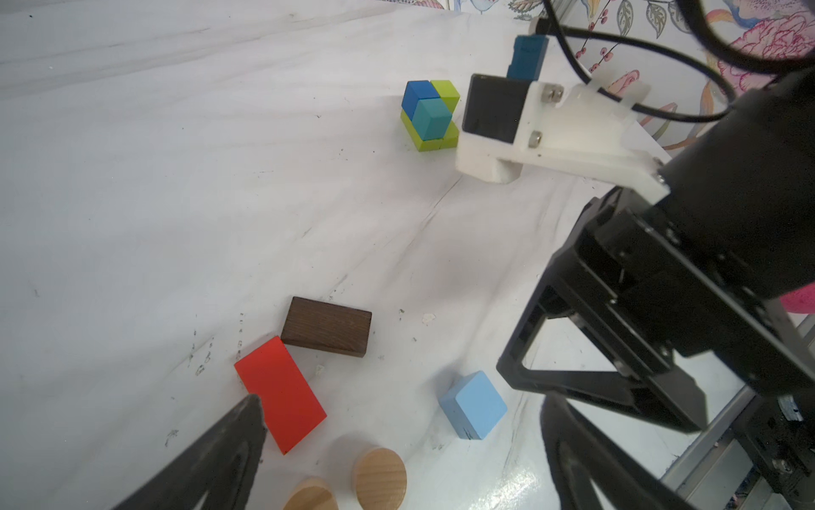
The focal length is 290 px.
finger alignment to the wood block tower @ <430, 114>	3.3 centimetres right, 6.9 centimetres up
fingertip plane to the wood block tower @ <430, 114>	27.9 centimetres
